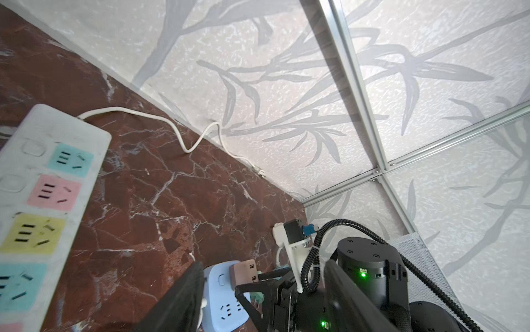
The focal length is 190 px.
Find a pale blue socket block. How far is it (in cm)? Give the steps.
Location: (70, 160)
Edge pixels: (66, 172), (75, 147)
Span in pixels = √((75 - 66)² + (172 - 147)²) = 27 px
True span ≈ 3.1 cm
Distance = focal length · true span / span in pixels = 190 · 3.1 / 27 = 21.8 cm
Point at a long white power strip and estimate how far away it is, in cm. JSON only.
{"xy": [52, 156], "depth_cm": 21.7}
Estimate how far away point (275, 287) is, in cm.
25.4
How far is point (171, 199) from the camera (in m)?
0.35
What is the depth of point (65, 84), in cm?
28.7
